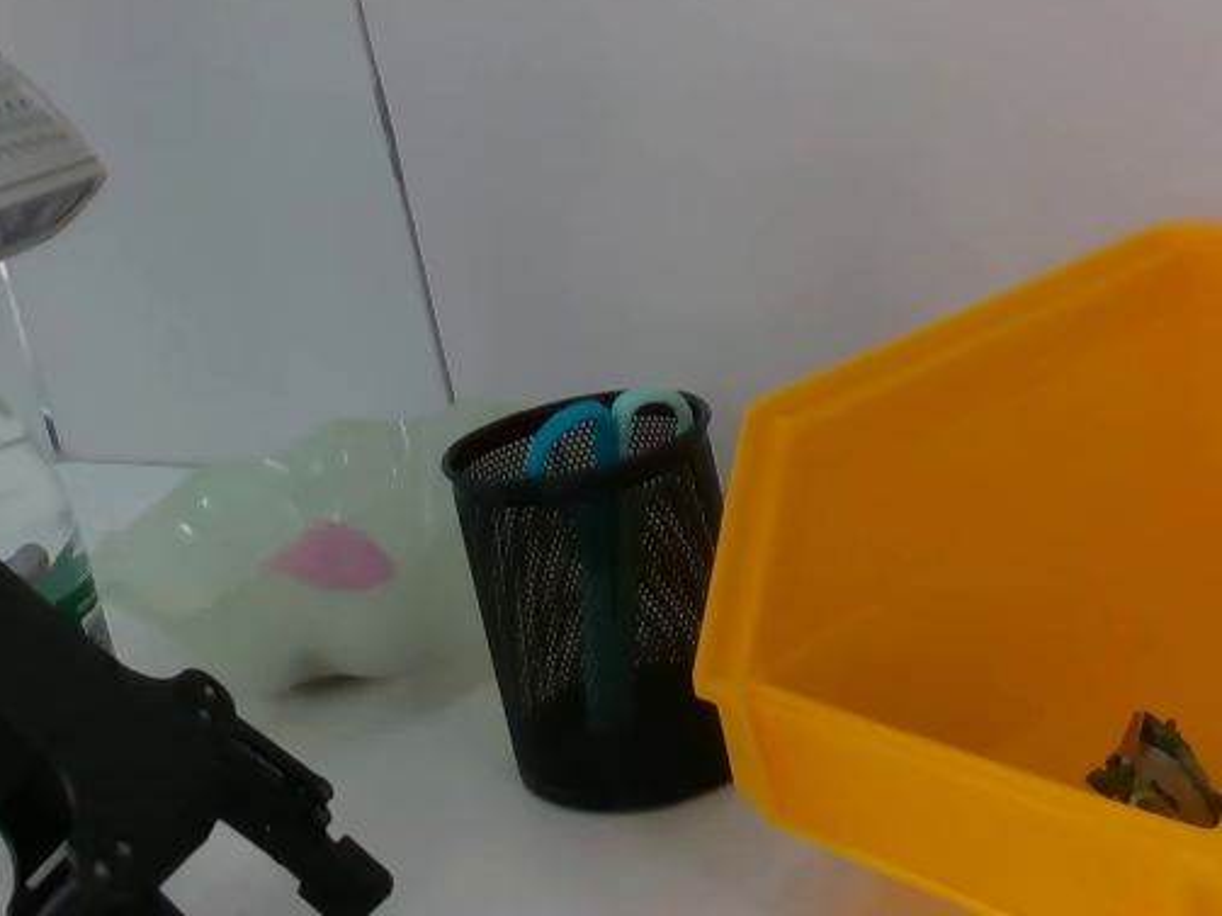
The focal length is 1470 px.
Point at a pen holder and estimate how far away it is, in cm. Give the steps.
Position in the image: (593, 562)
Endpoints: (575, 430), (632, 807)
Size in the image = sqrt((632 - 575)^2 + (807 - 430)^2) = 381 px
Physical size ≈ 11.1 cm
Distance from the camera = focal length * physical size / size in the image = 1470 * 11.1 / 381 = 42.8 cm
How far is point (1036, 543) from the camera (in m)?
0.415
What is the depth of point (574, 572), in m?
0.417
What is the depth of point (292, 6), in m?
0.751
